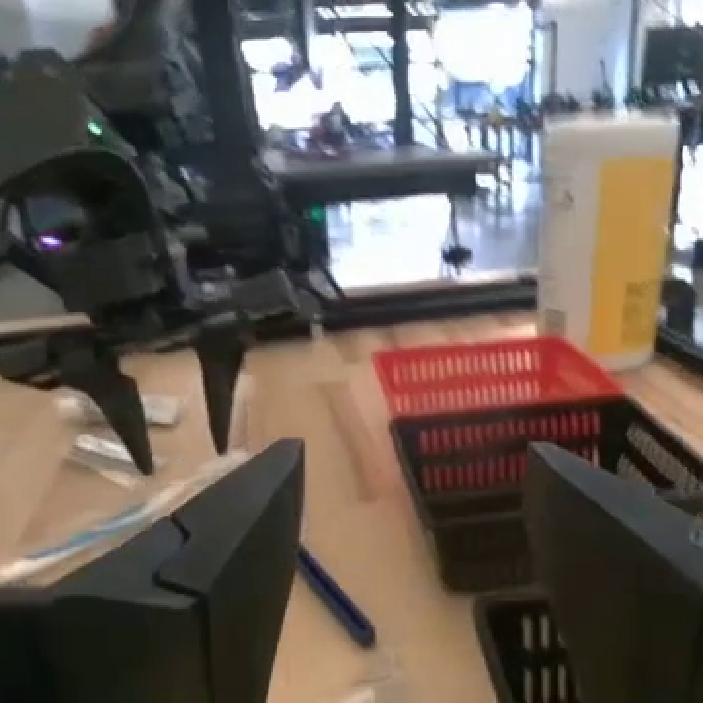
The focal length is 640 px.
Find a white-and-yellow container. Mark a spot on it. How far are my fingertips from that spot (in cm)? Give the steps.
Where the fingertips would meet: at (428, 466), depth ≈ 10.9 cm
White-and-yellow container: at (608, 149), depth ≈ 49.8 cm
Ahead = object depth - fingertip depth = 49.8 - 10.9 = 38.9 cm
Right of the fingertips ≈ 17.9 cm
Down from the fingertips ≈ -18.2 cm
Distance = sqrt(ahead^2 + right^2 + down^2) = sqrt(38.9^2 + 17.9^2 + (-18.2)^2) = 46.5 cm
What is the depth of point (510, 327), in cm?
69.4
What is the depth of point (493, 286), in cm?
78.2
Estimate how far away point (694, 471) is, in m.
0.33
